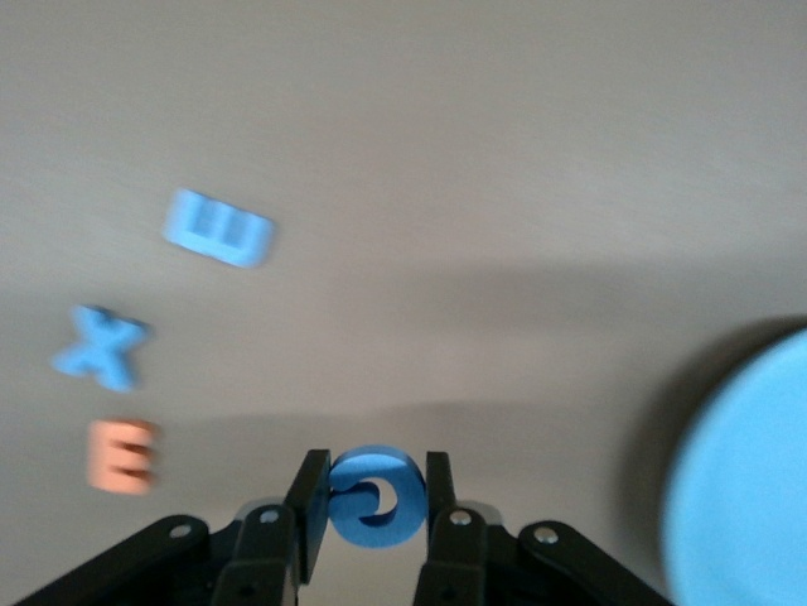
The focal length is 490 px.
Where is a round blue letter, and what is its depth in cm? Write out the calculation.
Location: (375, 500)
Edges: (377, 446), (377, 548)
Size in the image = 548 - 446 = 102 px
True size ≈ 3.1 cm
Depth = focal length · true size / size in the image = 490 · 3.1 / 102 = 14.9 cm
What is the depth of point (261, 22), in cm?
21.0
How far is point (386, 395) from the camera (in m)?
0.230
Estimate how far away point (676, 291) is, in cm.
23.5
